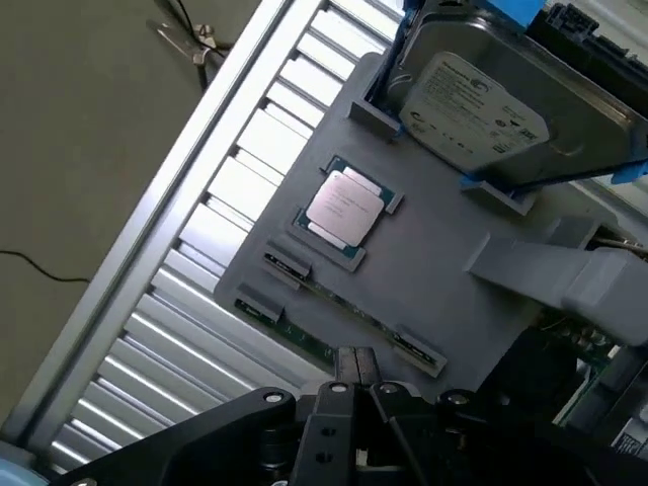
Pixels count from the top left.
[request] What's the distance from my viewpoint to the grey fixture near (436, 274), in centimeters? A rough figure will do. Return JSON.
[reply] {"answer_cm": 28}
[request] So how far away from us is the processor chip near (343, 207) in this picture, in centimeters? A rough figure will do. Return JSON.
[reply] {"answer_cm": 27}
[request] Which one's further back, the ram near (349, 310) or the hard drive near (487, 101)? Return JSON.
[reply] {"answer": "ram"}
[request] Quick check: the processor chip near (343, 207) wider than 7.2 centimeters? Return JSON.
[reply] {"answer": false}
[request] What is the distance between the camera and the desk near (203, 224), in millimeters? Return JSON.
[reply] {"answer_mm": 289}
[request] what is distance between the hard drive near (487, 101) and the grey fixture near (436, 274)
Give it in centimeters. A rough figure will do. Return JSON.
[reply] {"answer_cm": 14}
